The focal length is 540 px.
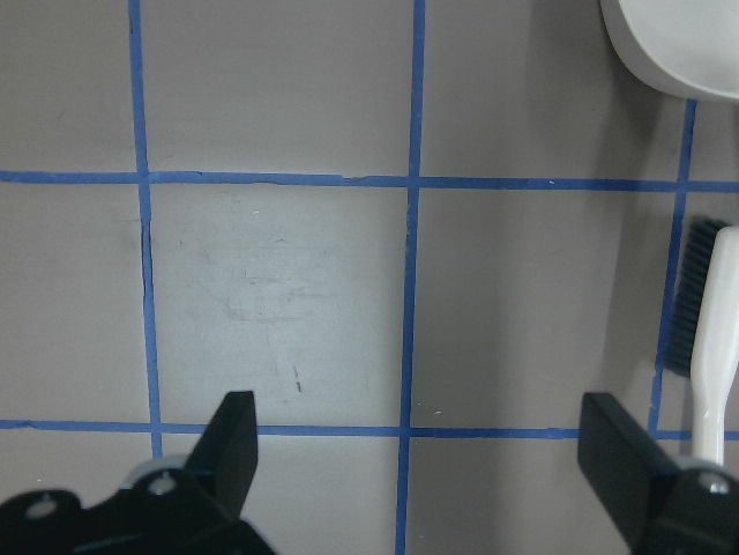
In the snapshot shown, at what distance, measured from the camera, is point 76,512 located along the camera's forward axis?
0.096 m

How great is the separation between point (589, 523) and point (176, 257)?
1.560ft

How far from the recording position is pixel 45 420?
0.513m

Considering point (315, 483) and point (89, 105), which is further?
point (315, 483)

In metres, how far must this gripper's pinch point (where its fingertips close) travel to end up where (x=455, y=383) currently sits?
0.362

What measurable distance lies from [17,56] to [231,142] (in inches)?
7.57

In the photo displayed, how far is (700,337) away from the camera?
1.471 ft

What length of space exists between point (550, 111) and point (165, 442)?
0.467 m

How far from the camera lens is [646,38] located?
45.2 cm

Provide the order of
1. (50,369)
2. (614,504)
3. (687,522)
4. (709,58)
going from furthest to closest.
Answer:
(50,369) → (709,58) → (614,504) → (687,522)

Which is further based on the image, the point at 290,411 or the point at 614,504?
the point at 290,411

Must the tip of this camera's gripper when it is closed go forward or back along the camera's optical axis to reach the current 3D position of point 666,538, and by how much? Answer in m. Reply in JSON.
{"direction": "back", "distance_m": 0.081}

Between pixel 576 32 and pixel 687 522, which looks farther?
pixel 576 32

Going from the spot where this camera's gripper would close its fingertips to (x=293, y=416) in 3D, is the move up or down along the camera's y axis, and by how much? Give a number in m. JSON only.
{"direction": "down", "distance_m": 0.095}

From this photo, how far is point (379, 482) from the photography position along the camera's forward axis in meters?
0.528

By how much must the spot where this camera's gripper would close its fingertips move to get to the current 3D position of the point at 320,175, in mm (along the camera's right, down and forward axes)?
(-63, -127, 316)

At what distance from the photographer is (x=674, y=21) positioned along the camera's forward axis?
0.451 metres

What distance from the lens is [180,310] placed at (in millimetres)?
495

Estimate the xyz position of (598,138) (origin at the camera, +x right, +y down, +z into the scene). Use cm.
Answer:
(19.2, -12.0, 47.1)

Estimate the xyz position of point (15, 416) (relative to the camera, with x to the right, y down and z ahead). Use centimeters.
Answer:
(-34.6, 13.4, 51.2)

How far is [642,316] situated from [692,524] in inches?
17.96

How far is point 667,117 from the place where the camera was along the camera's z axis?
46.9 centimetres

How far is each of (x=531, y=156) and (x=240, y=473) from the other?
41.2 cm

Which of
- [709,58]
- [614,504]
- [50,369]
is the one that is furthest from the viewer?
[50,369]

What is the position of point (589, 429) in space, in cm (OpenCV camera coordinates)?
(5.4, 3.9, 13.7)

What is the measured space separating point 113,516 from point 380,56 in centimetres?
43.0

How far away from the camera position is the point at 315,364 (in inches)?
19.91
